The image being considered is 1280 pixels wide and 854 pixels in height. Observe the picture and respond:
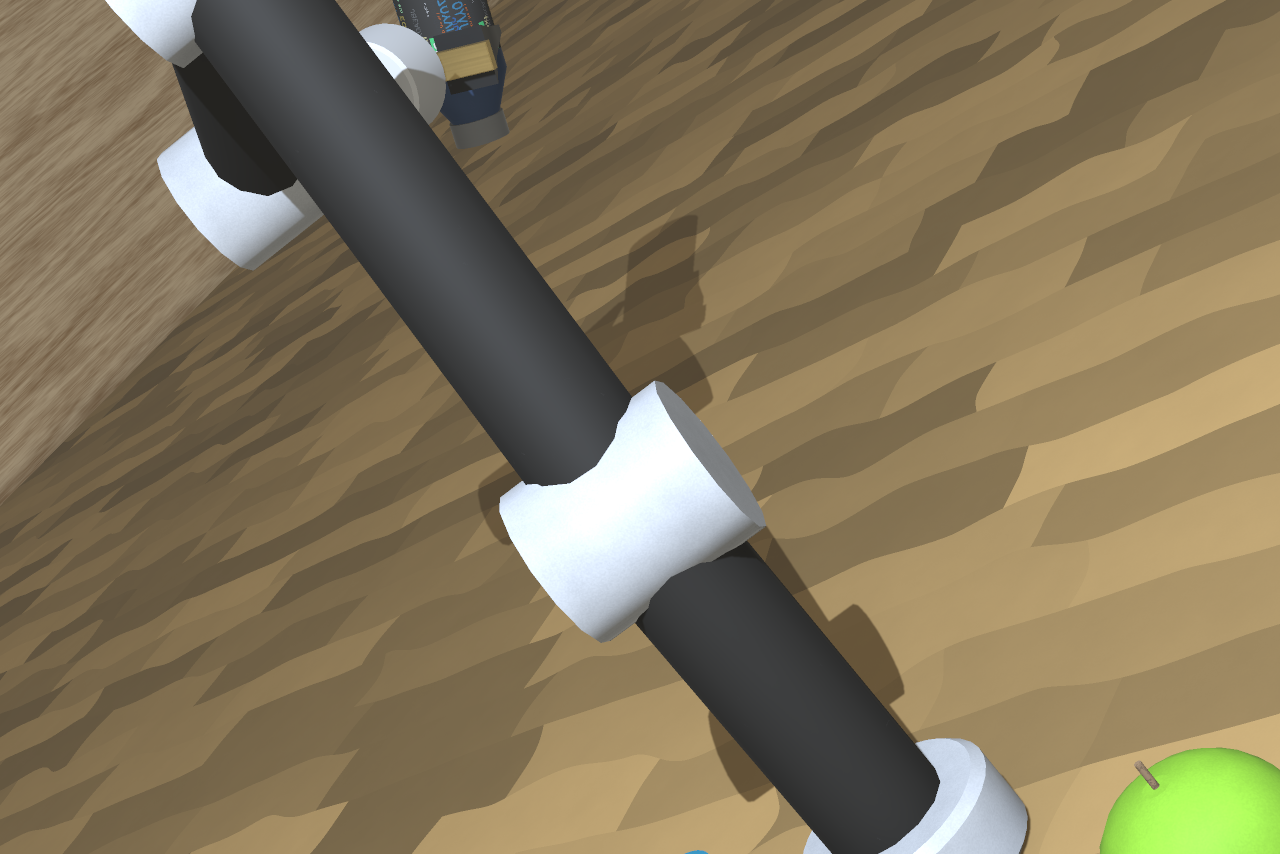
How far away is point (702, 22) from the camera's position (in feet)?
9.247

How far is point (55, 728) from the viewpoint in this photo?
206.5 cm

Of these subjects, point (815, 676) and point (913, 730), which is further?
point (913, 730)

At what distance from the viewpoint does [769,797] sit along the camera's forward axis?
101.6cm

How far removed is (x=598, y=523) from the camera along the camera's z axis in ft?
2.583

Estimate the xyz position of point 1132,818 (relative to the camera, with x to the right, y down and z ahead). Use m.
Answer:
(0.150, 0.119, 0.696)

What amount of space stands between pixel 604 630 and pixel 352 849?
1.820 feet

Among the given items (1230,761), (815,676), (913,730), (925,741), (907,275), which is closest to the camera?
(1230,761)

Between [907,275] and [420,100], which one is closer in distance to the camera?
[420,100]

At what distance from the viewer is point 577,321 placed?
1988 mm

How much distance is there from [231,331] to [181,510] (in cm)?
92.9

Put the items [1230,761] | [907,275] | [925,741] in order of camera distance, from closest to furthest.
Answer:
[1230,761] < [925,741] < [907,275]

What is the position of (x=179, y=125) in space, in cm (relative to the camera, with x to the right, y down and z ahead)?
(-81.7, -53.5, 405.4)

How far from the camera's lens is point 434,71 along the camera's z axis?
3.667ft

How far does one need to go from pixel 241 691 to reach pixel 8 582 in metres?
1.264

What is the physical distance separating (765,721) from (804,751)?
1.8 cm

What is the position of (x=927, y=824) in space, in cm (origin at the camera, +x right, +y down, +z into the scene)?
(10.5, 14.5, 83.2)

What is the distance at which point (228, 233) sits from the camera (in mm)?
984

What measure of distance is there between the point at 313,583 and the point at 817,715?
1.096 m

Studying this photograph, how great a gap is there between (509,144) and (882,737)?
90.59 inches

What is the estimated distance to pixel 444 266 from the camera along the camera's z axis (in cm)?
79.5

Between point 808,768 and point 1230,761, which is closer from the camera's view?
point 1230,761

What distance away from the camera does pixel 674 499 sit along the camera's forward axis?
784mm
